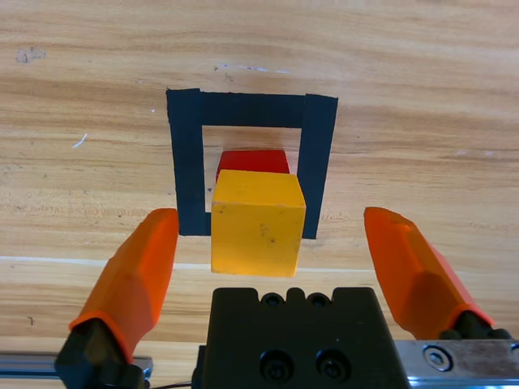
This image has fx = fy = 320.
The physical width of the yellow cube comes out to 4.0 centimetres.
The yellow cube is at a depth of 13.5 centimetres.
